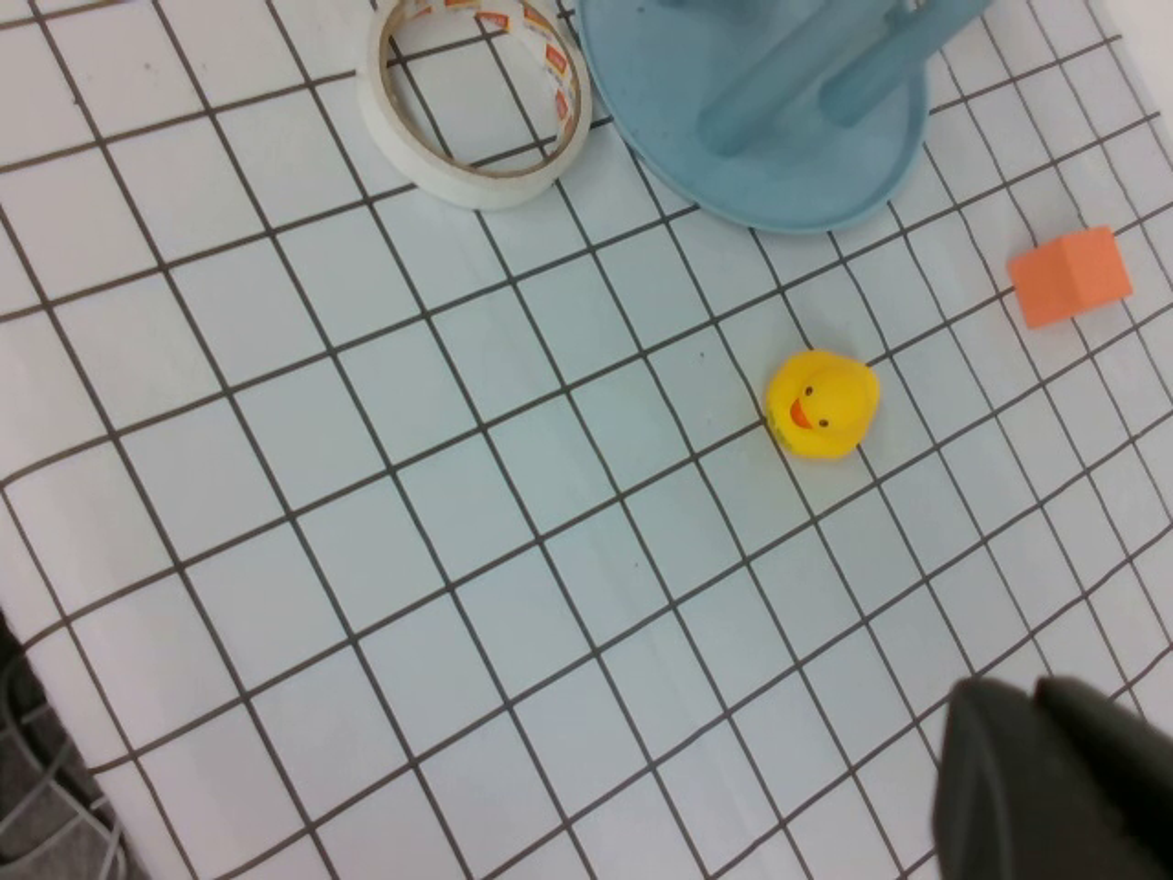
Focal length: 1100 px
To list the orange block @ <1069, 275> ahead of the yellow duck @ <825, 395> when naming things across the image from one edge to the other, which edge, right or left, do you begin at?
right
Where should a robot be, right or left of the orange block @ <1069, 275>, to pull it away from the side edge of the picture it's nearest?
left
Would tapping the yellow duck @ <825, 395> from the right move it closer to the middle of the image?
yes
